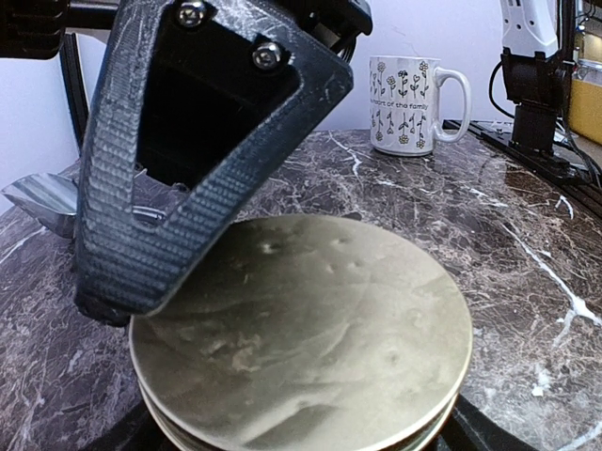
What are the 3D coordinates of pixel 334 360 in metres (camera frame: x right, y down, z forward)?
(0.008, 0.027, 0.062)

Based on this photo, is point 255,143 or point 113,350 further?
point 113,350

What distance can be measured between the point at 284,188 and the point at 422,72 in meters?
0.202

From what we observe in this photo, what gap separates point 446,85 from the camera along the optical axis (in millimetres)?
536

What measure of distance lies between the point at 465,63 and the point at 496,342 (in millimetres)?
572

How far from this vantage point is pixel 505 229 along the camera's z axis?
21.7 cm

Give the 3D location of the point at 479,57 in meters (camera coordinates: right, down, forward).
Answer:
(0.359, -0.327, 0.497)

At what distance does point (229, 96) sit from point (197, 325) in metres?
0.058

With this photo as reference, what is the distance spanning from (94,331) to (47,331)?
3.8 centimetres

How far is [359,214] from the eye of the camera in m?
0.252

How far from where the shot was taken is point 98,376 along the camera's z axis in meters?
0.129

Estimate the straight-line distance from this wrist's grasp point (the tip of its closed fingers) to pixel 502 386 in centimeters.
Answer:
9.3

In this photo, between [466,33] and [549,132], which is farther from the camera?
[466,33]

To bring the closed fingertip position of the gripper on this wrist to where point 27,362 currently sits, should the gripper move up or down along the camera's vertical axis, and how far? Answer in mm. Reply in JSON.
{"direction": "down", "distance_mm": 24}

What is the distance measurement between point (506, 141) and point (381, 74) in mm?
225

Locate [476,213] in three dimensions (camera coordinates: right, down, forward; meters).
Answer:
(0.152, -0.011, 0.241)

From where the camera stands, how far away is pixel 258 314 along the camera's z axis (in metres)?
0.072

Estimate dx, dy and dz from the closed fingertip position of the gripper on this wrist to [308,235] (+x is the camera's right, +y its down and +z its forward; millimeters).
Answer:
(2, -51, 4)

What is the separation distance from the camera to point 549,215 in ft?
0.751

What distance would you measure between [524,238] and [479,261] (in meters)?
0.058

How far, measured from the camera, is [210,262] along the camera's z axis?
8.6cm

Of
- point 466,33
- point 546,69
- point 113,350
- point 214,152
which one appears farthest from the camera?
point 466,33

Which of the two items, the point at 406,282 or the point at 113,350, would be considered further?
the point at 113,350

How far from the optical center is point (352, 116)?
556 millimetres

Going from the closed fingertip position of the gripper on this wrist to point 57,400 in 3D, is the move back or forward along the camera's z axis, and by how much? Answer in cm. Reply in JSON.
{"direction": "forward", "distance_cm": 2.0}

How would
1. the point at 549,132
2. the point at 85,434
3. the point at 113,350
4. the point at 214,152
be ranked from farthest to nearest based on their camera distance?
the point at 549,132
the point at 113,350
the point at 214,152
the point at 85,434

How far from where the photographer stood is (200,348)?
64 millimetres
